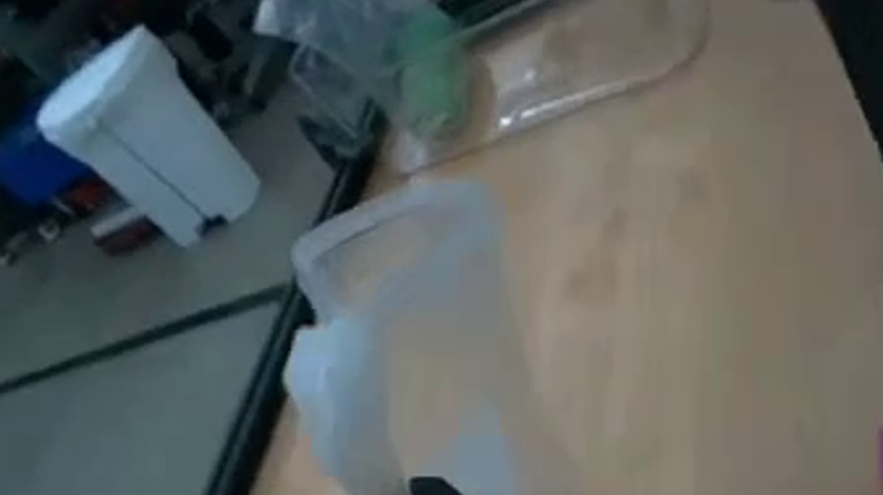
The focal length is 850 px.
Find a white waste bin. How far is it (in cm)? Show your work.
Pixel: (119, 113)
Endpoints: (86, 65), (201, 228)
Span in the image = √((201 - 86)² + (228 - 65)²) = 199 px
True span ≈ 59.2 cm
Distance = focal length · true span / span in the image = 850 · 59.2 / 199 = 252.9 cm
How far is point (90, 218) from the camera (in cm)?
353.4
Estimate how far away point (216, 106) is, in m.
3.052
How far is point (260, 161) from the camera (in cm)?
293.7
